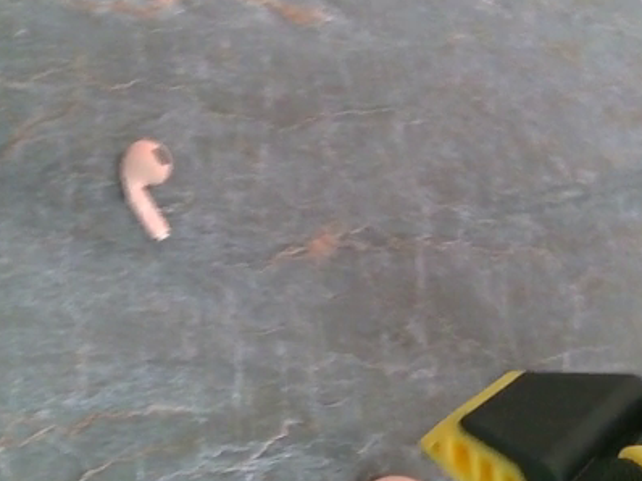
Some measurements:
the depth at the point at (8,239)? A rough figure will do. 18 centimeters.
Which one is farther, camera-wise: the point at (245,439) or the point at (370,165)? The point at (370,165).
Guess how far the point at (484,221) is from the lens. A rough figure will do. 34 centimeters.
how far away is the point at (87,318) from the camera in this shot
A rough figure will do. 19 centimeters.
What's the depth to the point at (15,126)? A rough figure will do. 19 centimeters.
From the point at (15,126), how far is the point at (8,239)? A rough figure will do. 3 centimeters.
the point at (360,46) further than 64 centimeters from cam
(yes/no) No.
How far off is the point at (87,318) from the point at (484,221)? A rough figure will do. 22 centimeters.
